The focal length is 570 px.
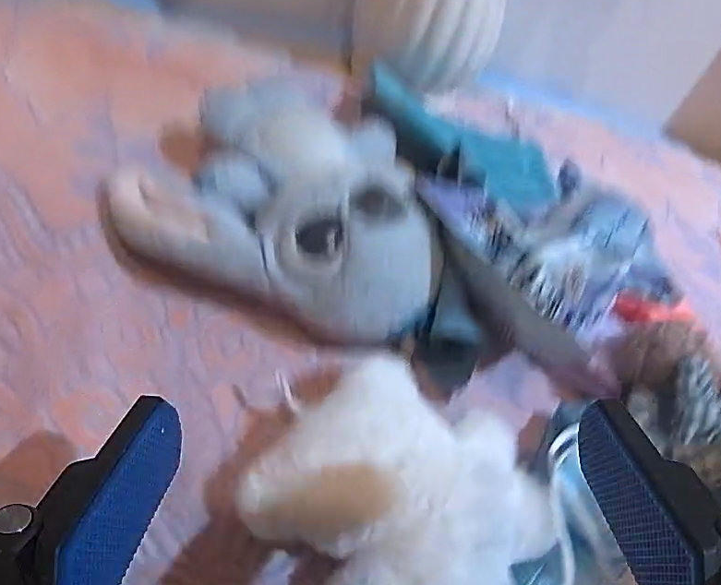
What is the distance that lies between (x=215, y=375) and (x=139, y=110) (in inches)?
5.73

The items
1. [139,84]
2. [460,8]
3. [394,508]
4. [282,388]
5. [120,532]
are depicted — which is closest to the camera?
[120,532]

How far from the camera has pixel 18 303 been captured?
175 mm

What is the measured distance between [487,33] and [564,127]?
119 mm

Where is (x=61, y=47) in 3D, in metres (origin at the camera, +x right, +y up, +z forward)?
(-0.160, 0.126, 0.250)

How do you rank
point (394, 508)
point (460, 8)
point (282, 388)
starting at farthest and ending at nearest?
point (460, 8) > point (282, 388) > point (394, 508)

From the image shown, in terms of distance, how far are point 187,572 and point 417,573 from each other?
0.219ft

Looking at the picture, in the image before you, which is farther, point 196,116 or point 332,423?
point 196,116

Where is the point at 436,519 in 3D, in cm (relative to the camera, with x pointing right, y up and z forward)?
(2.0, -6.2, 14.5)

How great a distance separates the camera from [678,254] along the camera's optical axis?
350 mm

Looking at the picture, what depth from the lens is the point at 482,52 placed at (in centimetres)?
32.0

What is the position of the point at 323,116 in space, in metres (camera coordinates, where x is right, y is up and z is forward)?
(-0.016, 0.074, 0.231)

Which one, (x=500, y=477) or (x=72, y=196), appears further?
(x=72, y=196)

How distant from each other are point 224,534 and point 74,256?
0.376ft

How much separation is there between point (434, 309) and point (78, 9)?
10.45 inches

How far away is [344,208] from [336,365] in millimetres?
60

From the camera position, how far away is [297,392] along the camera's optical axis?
0.654 ft

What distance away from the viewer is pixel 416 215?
20.0cm

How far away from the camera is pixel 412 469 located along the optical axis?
152 mm

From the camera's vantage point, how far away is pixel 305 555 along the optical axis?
0.17 metres

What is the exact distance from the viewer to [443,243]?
20.6 cm

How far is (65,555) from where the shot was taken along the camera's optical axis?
0.07 meters

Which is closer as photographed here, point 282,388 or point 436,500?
point 436,500
